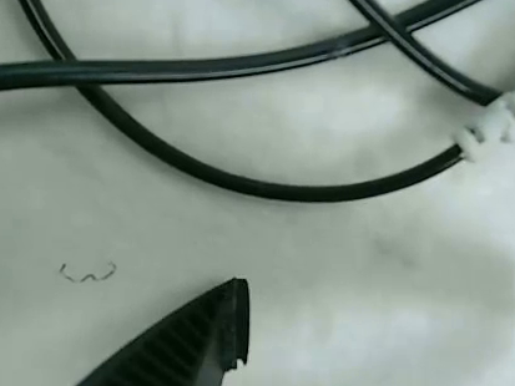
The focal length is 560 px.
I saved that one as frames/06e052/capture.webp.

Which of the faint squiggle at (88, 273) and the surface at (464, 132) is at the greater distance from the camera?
faint squiggle at (88, 273)

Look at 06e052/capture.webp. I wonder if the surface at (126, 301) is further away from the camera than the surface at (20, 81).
Yep.

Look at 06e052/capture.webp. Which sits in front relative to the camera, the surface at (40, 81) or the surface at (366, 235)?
surface at (40, 81)

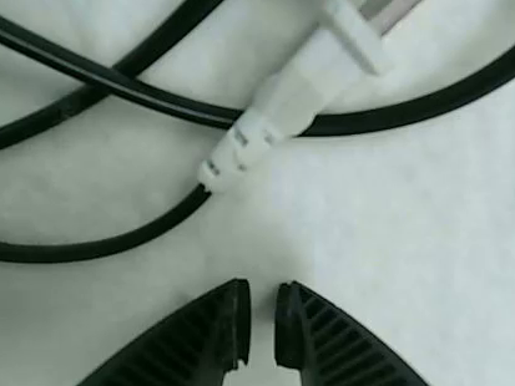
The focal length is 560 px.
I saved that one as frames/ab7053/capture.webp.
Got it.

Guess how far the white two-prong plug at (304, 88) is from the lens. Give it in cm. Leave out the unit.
9.0

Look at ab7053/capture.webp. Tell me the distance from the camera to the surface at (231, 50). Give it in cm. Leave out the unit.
10.8

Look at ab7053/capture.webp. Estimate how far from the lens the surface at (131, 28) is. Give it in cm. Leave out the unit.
10.7

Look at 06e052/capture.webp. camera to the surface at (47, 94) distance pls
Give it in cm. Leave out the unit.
11.6

